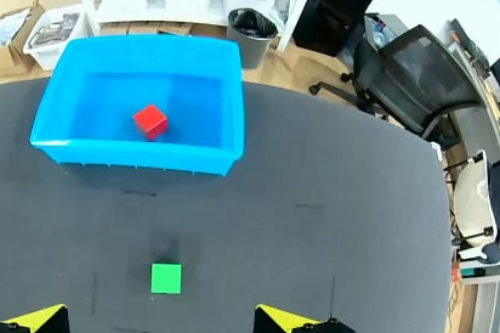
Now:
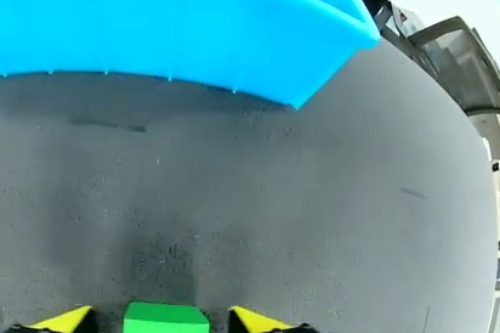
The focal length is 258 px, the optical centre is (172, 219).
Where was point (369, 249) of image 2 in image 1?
[261, 238]
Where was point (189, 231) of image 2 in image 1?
[173, 233]
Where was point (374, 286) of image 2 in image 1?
[267, 255]
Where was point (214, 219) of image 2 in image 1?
[182, 228]
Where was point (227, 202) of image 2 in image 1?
[187, 221]
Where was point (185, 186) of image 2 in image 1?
[170, 216]
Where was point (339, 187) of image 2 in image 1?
[241, 210]
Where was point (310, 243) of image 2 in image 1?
[224, 236]
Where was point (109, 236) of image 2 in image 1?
[143, 236]
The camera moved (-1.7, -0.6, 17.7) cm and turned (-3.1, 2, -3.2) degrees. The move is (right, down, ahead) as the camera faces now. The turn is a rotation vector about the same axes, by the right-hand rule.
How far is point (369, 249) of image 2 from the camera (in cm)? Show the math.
Match in image 1: (261, 238)
Lens distortion: too large to triangulate
Depth ~ 11.0 cm
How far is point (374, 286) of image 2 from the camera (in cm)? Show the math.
Match in image 1: (267, 255)
Lens distortion: too large to triangulate
Depth ~ 10.8 cm
